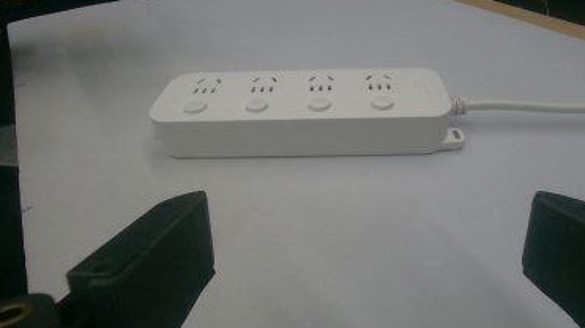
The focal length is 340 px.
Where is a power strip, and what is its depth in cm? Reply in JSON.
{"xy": [320, 112], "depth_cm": 22.3}
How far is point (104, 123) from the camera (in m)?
0.277
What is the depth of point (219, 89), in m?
0.250
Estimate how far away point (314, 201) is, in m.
0.210
